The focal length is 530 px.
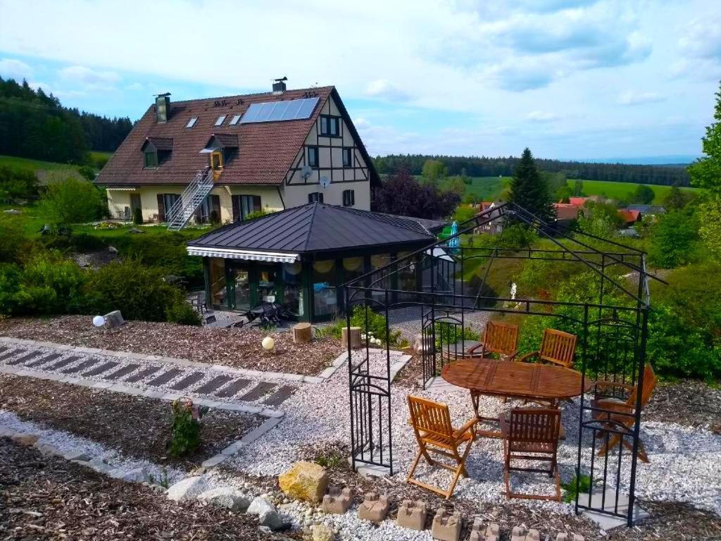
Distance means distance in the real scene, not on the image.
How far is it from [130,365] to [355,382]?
17.6ft

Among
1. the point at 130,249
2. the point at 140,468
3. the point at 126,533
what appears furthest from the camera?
the point at 130,249

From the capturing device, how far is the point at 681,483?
17.5ft

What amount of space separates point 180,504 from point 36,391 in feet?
17.3

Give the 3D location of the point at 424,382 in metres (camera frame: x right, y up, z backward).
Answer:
(0.97, -1.68, -8.02)

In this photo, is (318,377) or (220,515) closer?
(220,515)

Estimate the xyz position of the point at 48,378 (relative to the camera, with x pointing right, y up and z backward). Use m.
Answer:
(-5.35, -1.86, -9.16)

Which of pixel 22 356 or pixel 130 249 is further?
pixel 130 249

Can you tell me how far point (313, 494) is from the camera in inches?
201

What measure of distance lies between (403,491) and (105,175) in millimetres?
33129

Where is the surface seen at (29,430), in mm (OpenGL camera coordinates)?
(-4404, -2125, -7109)

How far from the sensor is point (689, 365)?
8180mm

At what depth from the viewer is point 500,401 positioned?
7.54m

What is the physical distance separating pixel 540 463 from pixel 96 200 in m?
27.7

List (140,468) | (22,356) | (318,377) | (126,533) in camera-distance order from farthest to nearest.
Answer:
(22,356) → (318,377) → (140,468) → (126,533)

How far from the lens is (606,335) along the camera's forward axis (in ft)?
26.4

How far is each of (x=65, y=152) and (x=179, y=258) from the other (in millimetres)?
45930

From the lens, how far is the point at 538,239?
880 inches

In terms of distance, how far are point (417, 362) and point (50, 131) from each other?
60.7 meters

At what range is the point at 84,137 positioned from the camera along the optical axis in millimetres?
63656

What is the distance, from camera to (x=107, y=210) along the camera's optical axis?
1372 inches

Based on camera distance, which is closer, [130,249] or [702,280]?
[702,280]

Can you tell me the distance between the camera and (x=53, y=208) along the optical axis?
24.8 m
